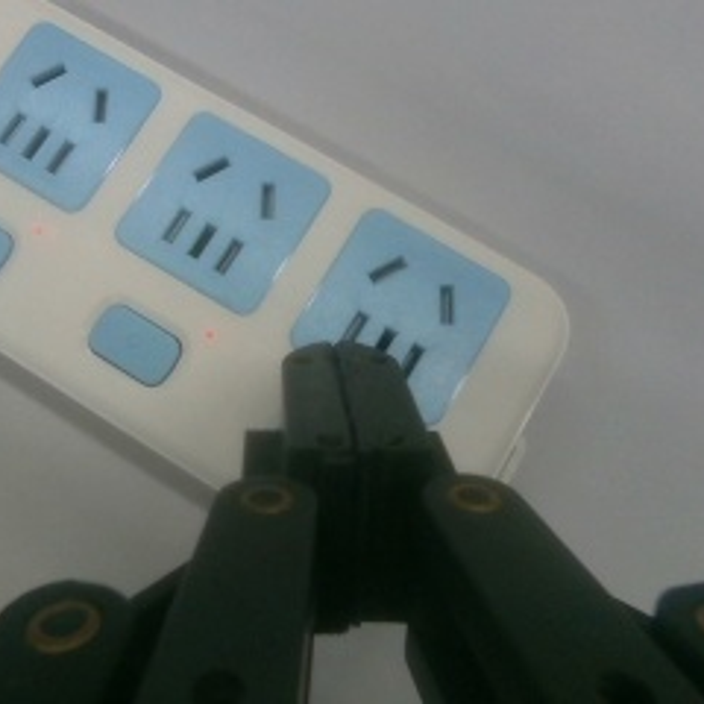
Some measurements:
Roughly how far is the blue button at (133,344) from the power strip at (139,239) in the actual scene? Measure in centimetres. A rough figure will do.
2 cm
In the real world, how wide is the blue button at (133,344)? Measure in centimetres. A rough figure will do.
1 cm
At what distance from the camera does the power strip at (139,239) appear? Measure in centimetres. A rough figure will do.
13 cm
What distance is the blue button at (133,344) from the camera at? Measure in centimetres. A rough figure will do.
13 cm
